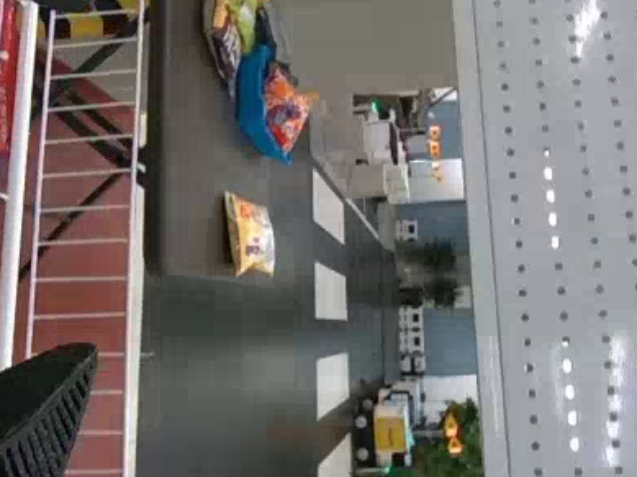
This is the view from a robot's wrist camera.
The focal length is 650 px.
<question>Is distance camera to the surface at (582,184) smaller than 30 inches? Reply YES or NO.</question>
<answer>YES</answer>
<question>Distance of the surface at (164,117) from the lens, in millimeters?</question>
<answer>approximately 1238 millimeters</answer>
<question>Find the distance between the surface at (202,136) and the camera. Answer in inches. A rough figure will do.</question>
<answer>approximately 56 inches</answer>
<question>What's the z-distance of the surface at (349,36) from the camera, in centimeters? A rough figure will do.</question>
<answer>approximately 200 centimeters</answer>
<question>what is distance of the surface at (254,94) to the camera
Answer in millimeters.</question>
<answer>approximately 1608 millimeters</answer>
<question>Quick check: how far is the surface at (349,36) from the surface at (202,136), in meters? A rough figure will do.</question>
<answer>approximately 0.80 meters</answer>
